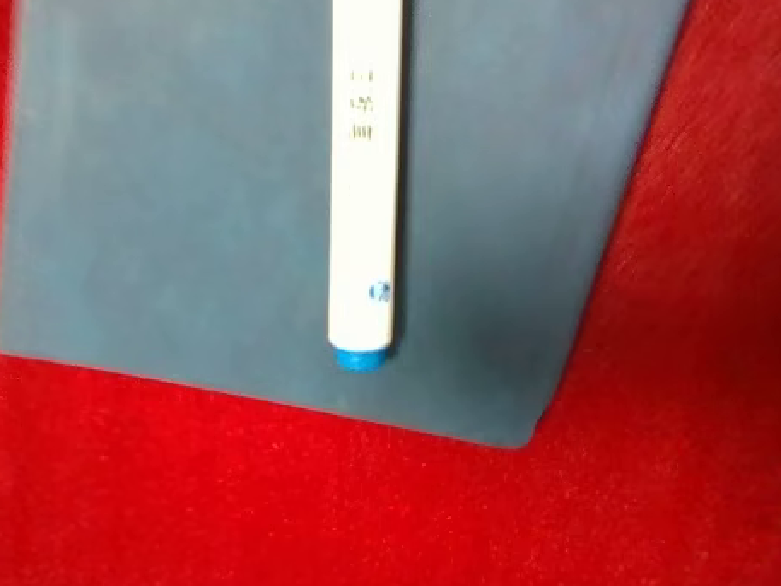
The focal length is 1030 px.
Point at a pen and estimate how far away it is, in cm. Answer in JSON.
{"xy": [368, 147], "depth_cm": 24.7}
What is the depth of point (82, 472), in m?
0.313
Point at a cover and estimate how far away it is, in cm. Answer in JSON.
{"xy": [152, 164], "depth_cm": 26.0}
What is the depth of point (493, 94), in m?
0.254
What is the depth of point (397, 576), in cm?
32.6
